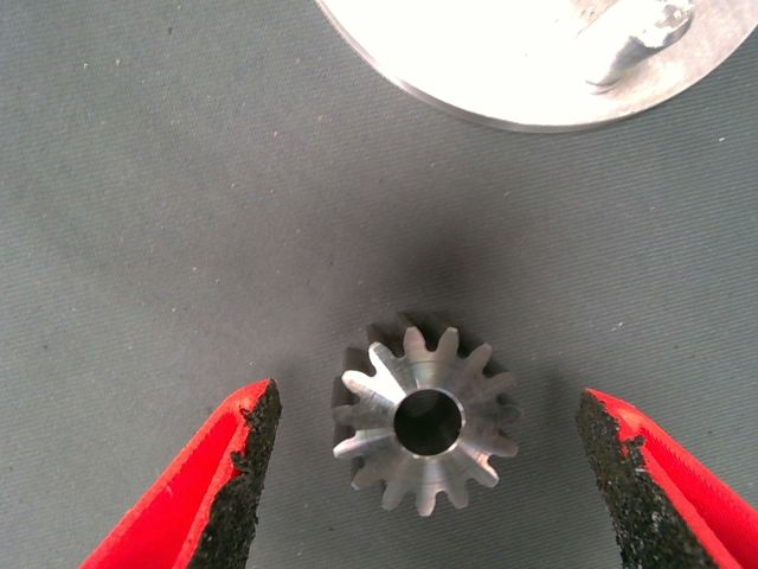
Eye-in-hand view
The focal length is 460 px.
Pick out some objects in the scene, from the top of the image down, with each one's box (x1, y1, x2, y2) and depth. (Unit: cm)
- round metal plate: [317, 0, 758, 130]; 11.2 cm
- silver metal gear: [333, 326, 520, 516]; 10.0 cm

